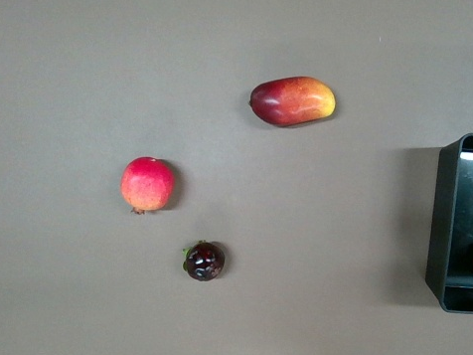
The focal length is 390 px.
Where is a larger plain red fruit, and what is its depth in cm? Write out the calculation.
Location: (147, 181)
Edge pixels: (120, 185), (173, 185)
Size in pixels = 173 - 120 = 53 px
Actual size ≈ 7.3 cm
Distance = focal length · actual size / size in pixels = 390 · 7.3 / 53 = 53.7 cm
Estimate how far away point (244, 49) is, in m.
0.579
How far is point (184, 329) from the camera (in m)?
0.654
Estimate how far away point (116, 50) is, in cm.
58.4
